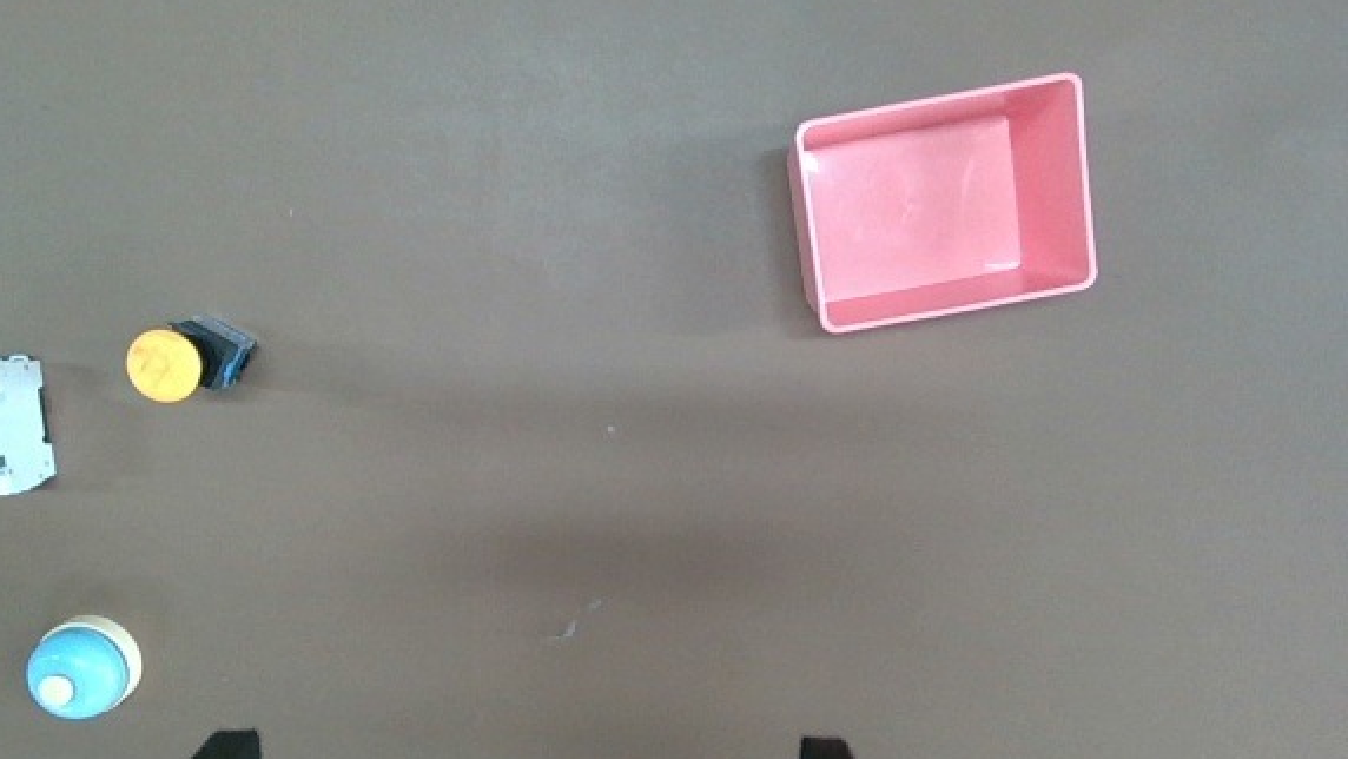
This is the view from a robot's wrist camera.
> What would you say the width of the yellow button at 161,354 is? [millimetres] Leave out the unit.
40
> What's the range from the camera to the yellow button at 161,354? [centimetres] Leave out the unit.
47.9
